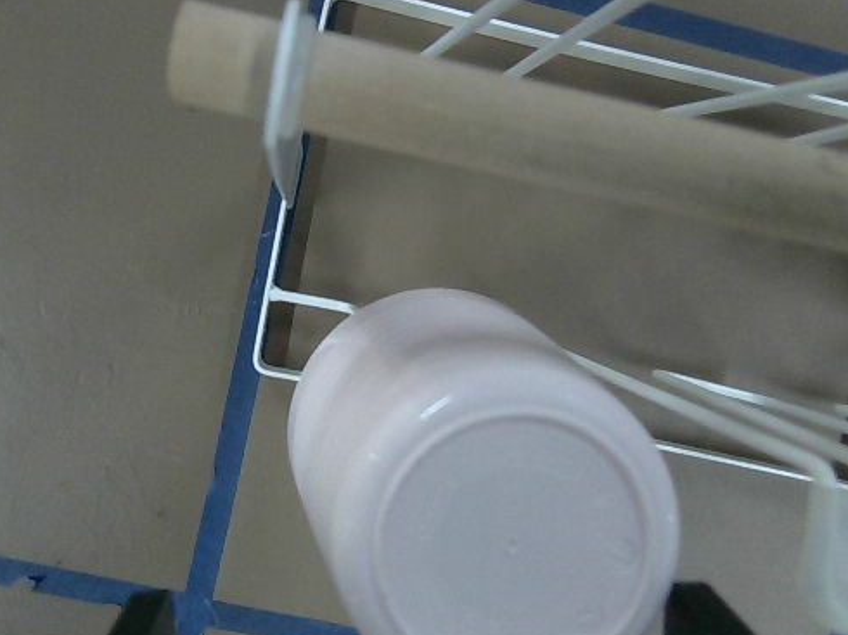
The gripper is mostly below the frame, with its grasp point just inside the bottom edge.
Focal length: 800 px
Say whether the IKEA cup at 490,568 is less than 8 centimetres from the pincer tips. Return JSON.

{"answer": true}

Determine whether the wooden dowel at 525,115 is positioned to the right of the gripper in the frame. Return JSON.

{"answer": true}

